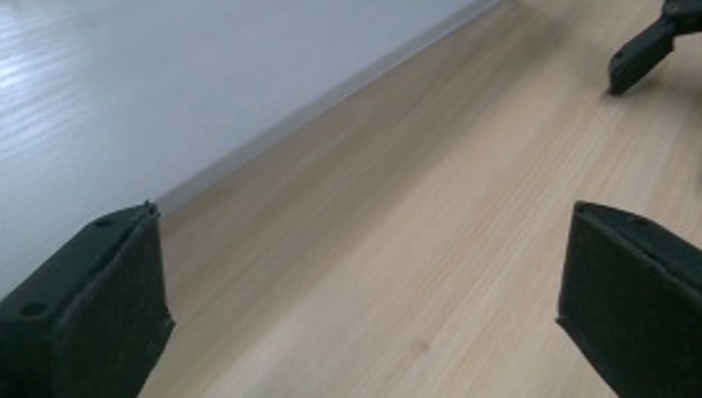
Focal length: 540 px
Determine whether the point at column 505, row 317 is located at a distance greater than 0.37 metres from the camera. No
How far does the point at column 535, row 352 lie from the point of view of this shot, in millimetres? 183 millimetres
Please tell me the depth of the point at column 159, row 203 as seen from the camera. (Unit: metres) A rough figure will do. 0.17 metres
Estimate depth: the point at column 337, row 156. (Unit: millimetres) 226 millimetres
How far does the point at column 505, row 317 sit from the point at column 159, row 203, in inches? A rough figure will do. 5 inches
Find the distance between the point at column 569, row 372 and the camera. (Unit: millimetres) 180 millimetres
